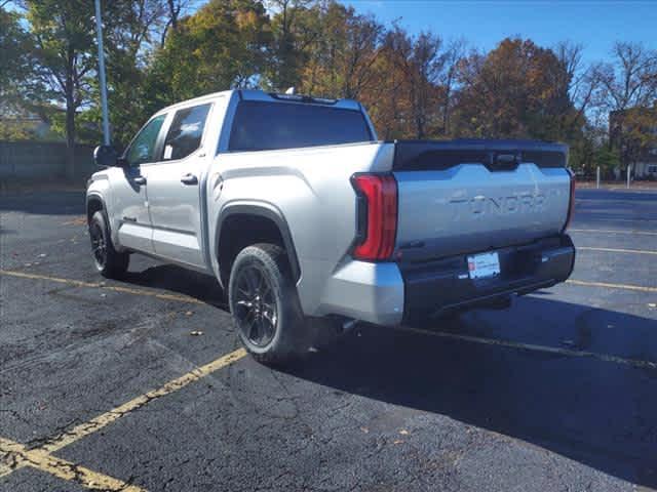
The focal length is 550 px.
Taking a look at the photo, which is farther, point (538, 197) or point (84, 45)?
point (84, 45)

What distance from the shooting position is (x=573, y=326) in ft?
15.8

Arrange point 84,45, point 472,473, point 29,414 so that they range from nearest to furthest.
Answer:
point 472,473 < point 29,414 < point 84,45

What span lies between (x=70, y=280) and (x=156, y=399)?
3865mm

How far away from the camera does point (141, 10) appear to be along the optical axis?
98.8ft

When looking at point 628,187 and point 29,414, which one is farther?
point 628,187

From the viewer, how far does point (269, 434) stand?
3031 mm

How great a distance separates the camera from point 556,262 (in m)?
3.99

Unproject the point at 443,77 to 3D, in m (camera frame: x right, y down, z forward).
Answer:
(8.11, -11.86, 38.94)

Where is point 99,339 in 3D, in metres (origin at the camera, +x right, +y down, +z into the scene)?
(-1.90, 0.78, 4.59)

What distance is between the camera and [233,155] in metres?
4.16

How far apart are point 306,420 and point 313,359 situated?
96 centimetres

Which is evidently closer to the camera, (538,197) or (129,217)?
(538,197)

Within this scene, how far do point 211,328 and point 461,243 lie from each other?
244 cm

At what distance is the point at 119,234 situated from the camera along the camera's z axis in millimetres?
6102

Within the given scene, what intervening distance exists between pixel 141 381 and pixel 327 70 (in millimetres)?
29353

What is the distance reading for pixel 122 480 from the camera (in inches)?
103

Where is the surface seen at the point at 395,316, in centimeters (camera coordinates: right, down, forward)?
(37, 39, 305)

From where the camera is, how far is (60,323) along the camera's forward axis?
5016 millimetres

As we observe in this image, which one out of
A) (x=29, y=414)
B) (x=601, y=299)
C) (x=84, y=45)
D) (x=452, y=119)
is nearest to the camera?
(x=29, y=414)

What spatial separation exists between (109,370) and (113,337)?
0.74m

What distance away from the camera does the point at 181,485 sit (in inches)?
101

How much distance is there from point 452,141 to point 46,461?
109 inches
